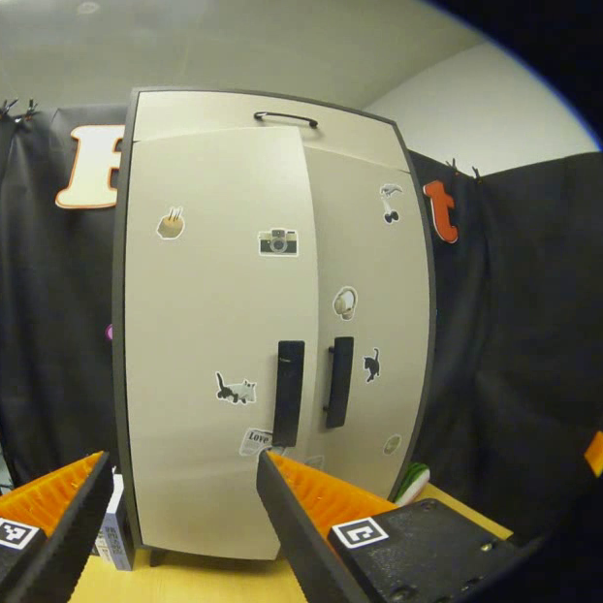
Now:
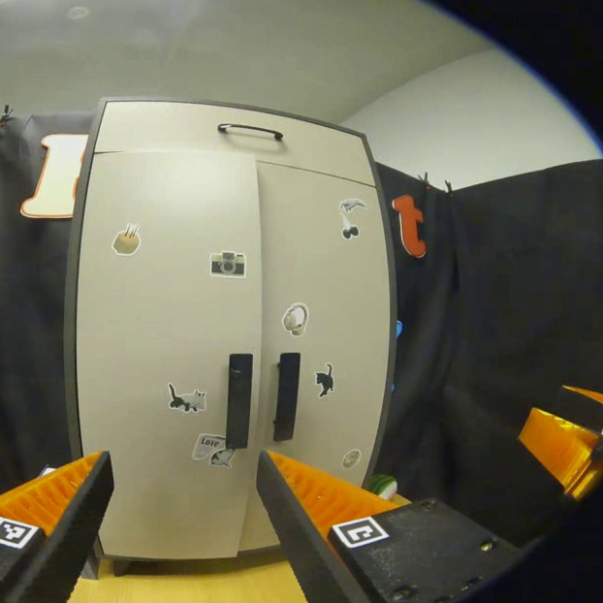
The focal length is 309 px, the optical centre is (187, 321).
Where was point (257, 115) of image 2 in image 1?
[289, 103]
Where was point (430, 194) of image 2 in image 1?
[460, 180]
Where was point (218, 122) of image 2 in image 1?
[254, 110]
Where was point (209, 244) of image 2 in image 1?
[255, 226]
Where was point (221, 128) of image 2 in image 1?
[257, 116]
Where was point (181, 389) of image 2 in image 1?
[230, 378]
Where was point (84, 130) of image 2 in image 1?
[116, 121]
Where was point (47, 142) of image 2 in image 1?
[76, 133]
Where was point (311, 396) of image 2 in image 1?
[360, 381]
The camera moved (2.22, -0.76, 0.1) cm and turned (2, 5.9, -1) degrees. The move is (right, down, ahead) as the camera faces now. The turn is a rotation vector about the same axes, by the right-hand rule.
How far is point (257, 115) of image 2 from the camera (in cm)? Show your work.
Match in image 1: (289, 103)
Lens distortion: too large to triangulate
Depth ≈ 43.8 cm
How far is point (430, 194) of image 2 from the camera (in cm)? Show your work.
Match in image 1: (460, 180)
Lens distortion: too large to triangulate
Depth ≈ 80.5 cm
